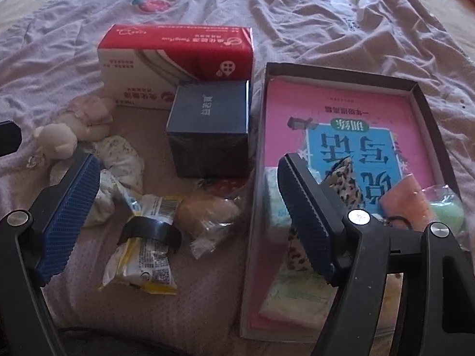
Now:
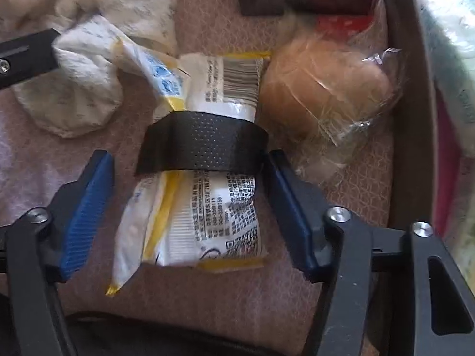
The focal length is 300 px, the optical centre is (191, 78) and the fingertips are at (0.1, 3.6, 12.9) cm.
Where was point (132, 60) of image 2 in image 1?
[121, 194]
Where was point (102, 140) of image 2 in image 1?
[102, 229]
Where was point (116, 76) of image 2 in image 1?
[113, 200]
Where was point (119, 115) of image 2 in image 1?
[111, 218]
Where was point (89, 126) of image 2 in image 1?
[97, 221]
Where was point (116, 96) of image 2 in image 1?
[112, 209]
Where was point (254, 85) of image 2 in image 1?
[173, 210]
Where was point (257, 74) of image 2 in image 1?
[176, 205]
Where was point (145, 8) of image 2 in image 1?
[129, 170]
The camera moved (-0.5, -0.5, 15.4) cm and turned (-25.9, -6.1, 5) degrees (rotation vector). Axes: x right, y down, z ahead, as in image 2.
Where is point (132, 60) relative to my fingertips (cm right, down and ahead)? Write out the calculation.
In image 1: (121, 194)
Lens distortion: too large to triangulate
Depth ≈ 12.2 cm
Right of the camera = (x − centre x) × depth ÷ focal length = (132 − 191) × 12.2 ÷ 300 = -2.4 cm
Down from the camera = (y − centre y) × depth ÷ focal length = (60 − 78) × 12.2 ÷ 300 = -0.7 cm
From the fingertips = (right, down, depth) − fingertips = (-2.4, -0.7, 12.2) − (0.1, 3.6, 12.9) = (-2.5, -4.3, -0.7) cm
Between the fingers? no
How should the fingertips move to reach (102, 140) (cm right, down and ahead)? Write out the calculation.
In image 1: (102, 229)
Lens distortion: too large to triangulate
Depth ≈ 13.1 cm
Right of the camera = (x − centre x) × depth ÷ focal length = (102 − 191) × 13.1 ÷ 300 = -3.9 cm
Down from the camera = (y − centre y) × depth ÷ focal length = (140 − 78) × 13.1 ÷ 300 = 2.7 cm
From the fingertips = (right, down, depth) − fingertips = (-3.9, 2.7, 13.1) − (0.1, 3.6, 12.9) = (-4.0, -0.9, 0.2) cm
Between the fingers? maybe
